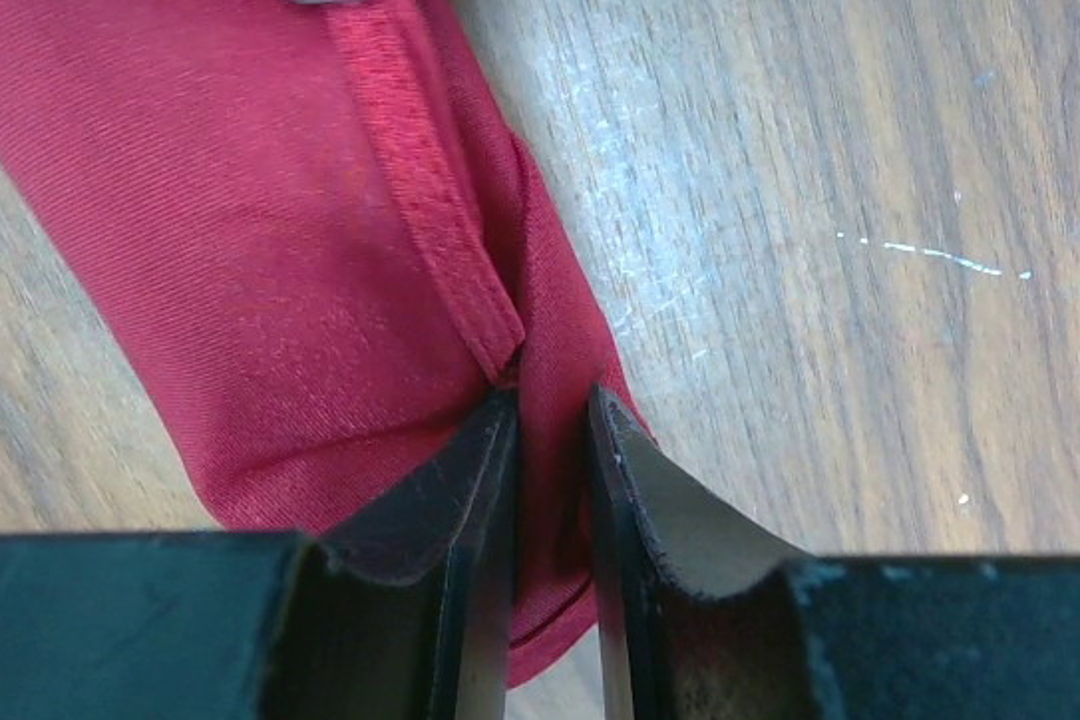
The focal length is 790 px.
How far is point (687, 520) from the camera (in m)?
0.086
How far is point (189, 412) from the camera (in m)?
0.132
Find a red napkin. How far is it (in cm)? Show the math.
Pixel: (293, 199)
Endpoints: (108, 320), (487, 86)
Size in the image = sqrt((487 - 108)**2 + (320 - 86)**2) = 445 px
True size ~ 7.5 cm
Depth = focal length * true size / size in the image = 790 * 7.5 / 445 = 13.3 cm
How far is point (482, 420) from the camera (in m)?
0.124
